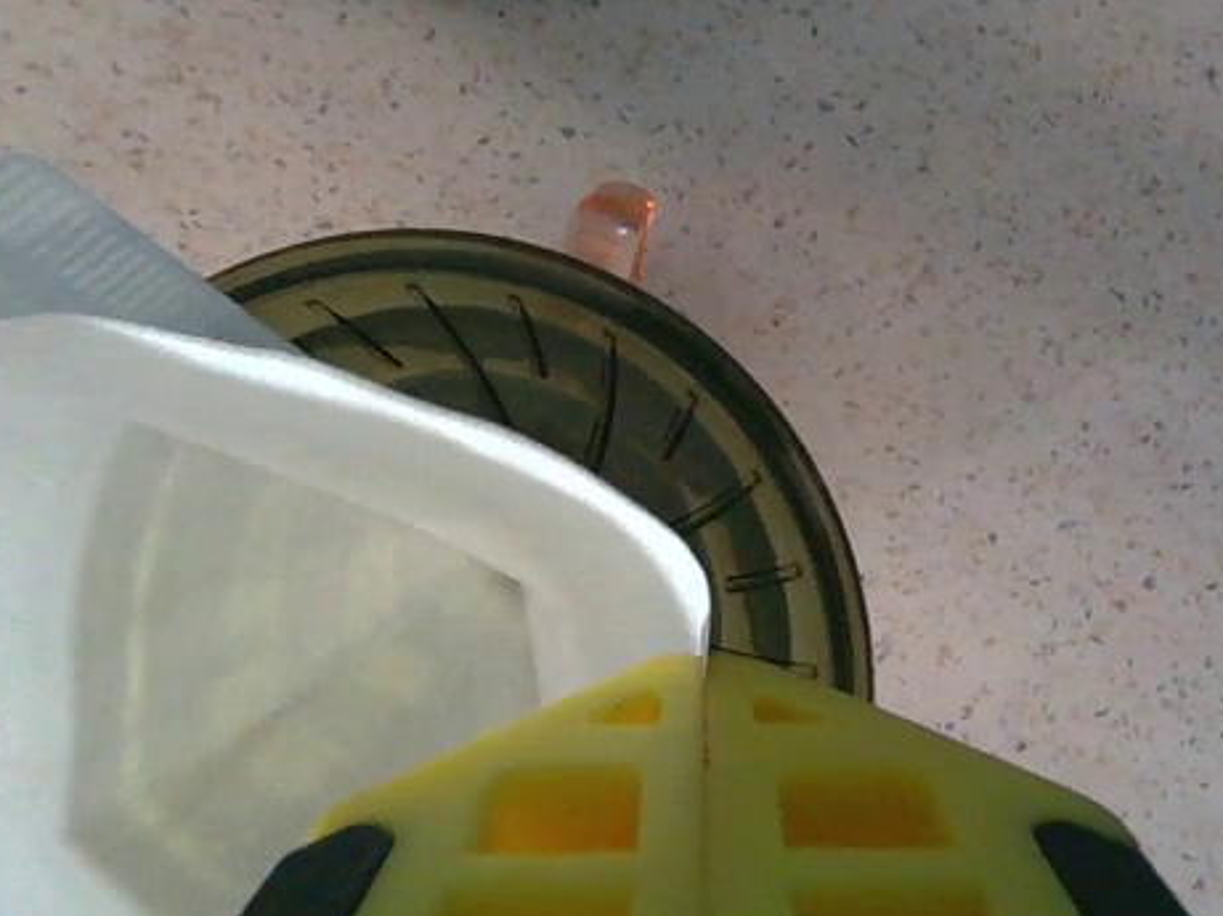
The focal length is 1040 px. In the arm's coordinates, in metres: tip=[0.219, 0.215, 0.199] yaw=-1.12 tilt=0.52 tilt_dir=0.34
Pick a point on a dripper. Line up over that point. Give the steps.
Dripper: at (717, 450)
Going straight down, the gripper lands at: (689, 614)
Error right in the image ≈ 0.003 m
Error up in the image ≈ 0.021 m
Image right, in the arm's axes = (cos(yaw), sin(yaw)) = (cos(-1.12), sin(-1.12)) = (0.436, -0.900)
Image up, in the arm's axes = (-sin(yaw), cos(yaw)) = (0.900, 0.436)
Move = error right × image right + error up × image up = 0.003 × (0.436, -0.900) + 0.021 × (0.900, 0.436) = (0.020, 0.006) m
New position = tip + move = (0.219, 0.215) + (0.020, 0.006) = (0.239, 0.221) m
Distance to move = √(0.020² + 0.006²) = 0.021 m
Already lined up (within 0.02 m)? 0.021 ≥ 0.02, so no
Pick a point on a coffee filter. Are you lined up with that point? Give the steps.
Coffee filter: at (240, 556)
Going straight down, the gripper lands at: (689, 614)
Error right in the image ≈ -0.051 m
Error up in the image ≈ 0.010 m
Image right, in the arm's axes = (cos(yaw), sin(yaw)) = (cos(-1.12), sin(-1.12)) = (0.436, -0.900)
Image up, in the arm's axes = (-sin(yaw), cos(yaw)) = (0.900, 0.436)
Move = error right × image right + error up × image up = -0.051 × (0.436, -0.900) + 0.010 × (0.900, 0.436) = (-0.013, 0.050) m
New position = tip + move = (0.219, 0.215) + (-0.013, 0.050) = (0.206, 0.265) m
Distance to move = √((-0.013)² + 0.050²) = 0.052 m
Lined up (within 0.02 m)? 0.052 ≥ 0.02, so no
